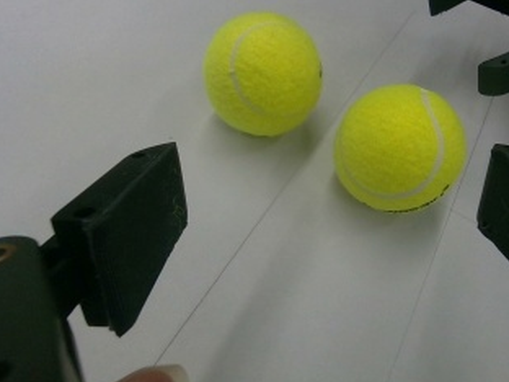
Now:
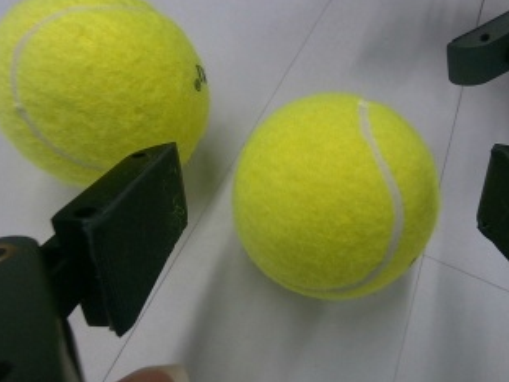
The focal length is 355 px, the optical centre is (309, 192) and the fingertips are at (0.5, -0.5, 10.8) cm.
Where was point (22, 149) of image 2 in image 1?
[220, 97]
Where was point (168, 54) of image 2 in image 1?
[310, 52]
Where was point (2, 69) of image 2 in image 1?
[227, 51]
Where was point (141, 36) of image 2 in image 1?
[299, 40]
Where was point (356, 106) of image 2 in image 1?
[419, 91]
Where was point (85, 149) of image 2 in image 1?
[261, 99]
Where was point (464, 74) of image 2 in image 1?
[489, 86]
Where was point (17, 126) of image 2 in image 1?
[225, 82]
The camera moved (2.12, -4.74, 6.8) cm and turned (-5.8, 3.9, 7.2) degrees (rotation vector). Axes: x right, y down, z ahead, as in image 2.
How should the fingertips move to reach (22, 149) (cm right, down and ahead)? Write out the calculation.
In image 1: (220, 97)
Lens distortion: small
With the camera's turn undone = (220, 97) rotated by (5.8, -3.9, -7.2) degrees = (176, 69)
Parallax in x = 176 - 22 = 154 px
Pixels from centre = 176 - 309 = -133 px
Depth = (focal length · move right - pixels from centre · move ahead) / parallax = (355 · 2.12 - (-133) · 6.8) / 154 = (752.6 - (-904.4)) / 154 = 1657 / 154 = 10.8 cm
Right of the camera ≈ -8.9 cm
Down from the camera ≈ -1.3 cm
From the fingertips = (right, down, depth) - fingertips = (-8.9, -1.3, 10.8) - (0.5, -0.5, 10.8) = (-9.4, -0.8, 0.0) cm
Between the fingers? no
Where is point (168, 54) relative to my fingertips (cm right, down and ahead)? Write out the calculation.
In image 1: (310, 52)
Lens distortion: small
With the camera's turn undone = (310, 52) rotated by (5.8, -3.9, -7.2) degrees = (265, 11)
Parallax in x = 265 - 168 = 97 px
Pixels from centre = 265 - 309 = -44 px
Depth = (focal length · move right - pixels from centre · move ahead) / parallax = (355 · 2.12 - (-44) · 6.8) / 97 = (752.6 - (-299.2)) / 97 = 1051.8 / 97 = 10.8 cm
Right of the camera = (x - centre x) · depth / focal length = (168 - 309) · 10.8 / 355 = -4.3 cm
Down from the camera = (y - centre y) · depth / focal length = (54 - 192) · 10.8 / 355 = -4.2 cm
From the fingertips = (right, down, depth) - fingertips = (-4.3, -4.2, 10.8) - (0.5, -0.5, 10.8) = (-4.8, -3.7, 0.0) cm
Between the fingers? no
